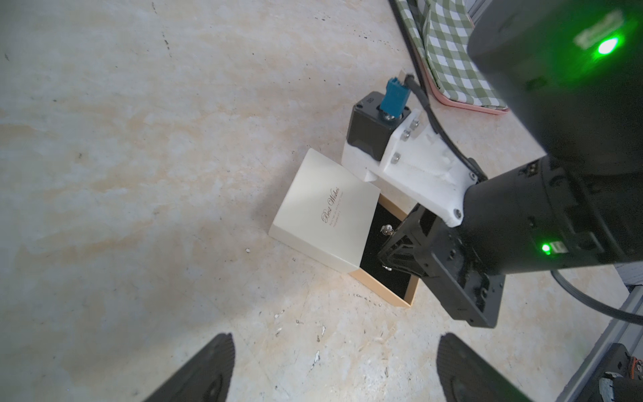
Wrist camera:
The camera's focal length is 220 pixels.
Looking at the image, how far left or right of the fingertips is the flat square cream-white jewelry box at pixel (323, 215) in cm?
left 0.5
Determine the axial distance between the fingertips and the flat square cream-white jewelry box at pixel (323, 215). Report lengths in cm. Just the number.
12.9
